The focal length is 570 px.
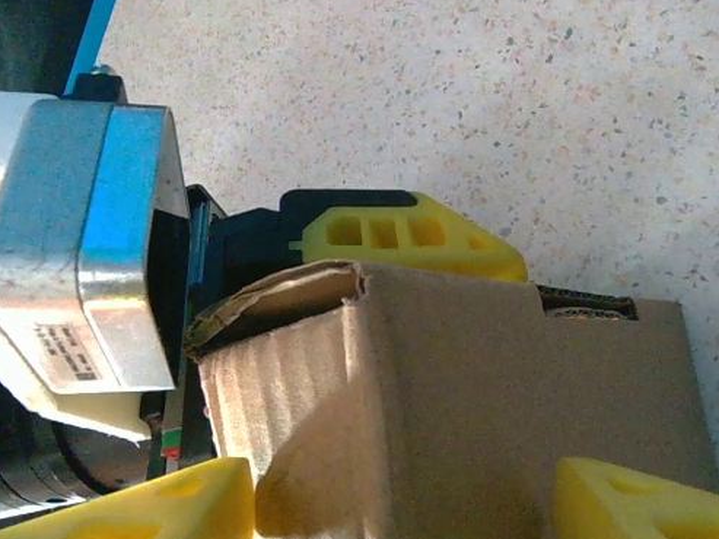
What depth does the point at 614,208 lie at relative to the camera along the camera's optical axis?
20.9 centimetres

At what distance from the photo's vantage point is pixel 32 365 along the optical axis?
0.315 feet

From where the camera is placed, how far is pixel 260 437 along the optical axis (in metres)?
0.09

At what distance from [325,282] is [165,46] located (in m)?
0.43

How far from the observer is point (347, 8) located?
31.7 centimetres

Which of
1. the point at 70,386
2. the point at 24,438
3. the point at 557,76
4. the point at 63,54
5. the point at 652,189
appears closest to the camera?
the point at 70,386

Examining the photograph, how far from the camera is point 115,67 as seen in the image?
0.52 m

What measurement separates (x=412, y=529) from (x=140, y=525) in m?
0.04

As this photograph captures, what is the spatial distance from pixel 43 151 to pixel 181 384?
0.204ft

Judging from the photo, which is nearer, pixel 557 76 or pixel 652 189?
pixel 652 189

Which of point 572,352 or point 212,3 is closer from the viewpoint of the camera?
point 572,352

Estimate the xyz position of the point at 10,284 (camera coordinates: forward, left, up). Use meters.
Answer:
(0.083, 0.049, -0.002)

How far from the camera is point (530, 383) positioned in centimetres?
10.7

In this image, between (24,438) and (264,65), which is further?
(264,65)

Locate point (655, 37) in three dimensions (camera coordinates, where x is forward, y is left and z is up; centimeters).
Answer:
(20.3, -10.9, 8.6)

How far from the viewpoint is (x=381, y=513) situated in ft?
0.25

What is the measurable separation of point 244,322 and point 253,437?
2.0 cm

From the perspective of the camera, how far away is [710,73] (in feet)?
0.62

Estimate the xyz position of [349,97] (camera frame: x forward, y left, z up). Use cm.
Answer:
(31.1, 0.5, 9.3)

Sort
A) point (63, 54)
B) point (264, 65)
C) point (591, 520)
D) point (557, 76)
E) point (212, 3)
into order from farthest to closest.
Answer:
point (63, 54), point (212, 3), point (264, 65), point (557, 76), point (591, 520)

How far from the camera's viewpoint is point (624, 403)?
5.24 inches

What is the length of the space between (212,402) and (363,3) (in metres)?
0.27

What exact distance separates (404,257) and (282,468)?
0.249 ft
